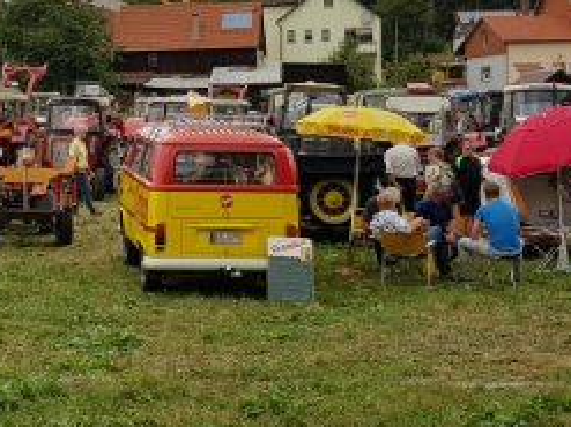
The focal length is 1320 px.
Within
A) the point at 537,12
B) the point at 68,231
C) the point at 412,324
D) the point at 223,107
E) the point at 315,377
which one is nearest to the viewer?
the point at 315,377

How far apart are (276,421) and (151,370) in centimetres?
162

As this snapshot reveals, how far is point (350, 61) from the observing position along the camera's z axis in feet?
231

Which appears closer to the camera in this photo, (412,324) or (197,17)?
(412,324)

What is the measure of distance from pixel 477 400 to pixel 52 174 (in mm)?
9088

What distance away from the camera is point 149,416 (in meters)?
7.54

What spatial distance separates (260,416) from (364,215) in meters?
7.33

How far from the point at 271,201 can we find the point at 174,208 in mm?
925

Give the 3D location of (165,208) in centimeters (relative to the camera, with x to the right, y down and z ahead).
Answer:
(-112, -4, 1234)

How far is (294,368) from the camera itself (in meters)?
9.13

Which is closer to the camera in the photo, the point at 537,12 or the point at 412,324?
the point at 412,324

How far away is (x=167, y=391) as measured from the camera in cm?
822

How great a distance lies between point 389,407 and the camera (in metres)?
7.91

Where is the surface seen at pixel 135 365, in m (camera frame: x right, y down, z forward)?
(-1.03, 1.05, 9.07)

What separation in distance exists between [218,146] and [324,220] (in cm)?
447

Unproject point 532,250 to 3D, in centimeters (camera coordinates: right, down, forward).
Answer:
(276, 41, 1555)

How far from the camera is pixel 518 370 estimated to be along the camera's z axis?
939 cm

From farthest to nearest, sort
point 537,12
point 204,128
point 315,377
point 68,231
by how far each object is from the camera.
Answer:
point 537,12, point 68,231, point 204,128, point 315,377

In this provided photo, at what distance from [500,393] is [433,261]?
5.56 meters

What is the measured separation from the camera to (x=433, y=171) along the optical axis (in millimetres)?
15105

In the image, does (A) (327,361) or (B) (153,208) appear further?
(B) (153,208)

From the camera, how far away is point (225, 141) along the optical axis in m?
12.5

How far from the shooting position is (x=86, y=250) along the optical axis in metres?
15.8
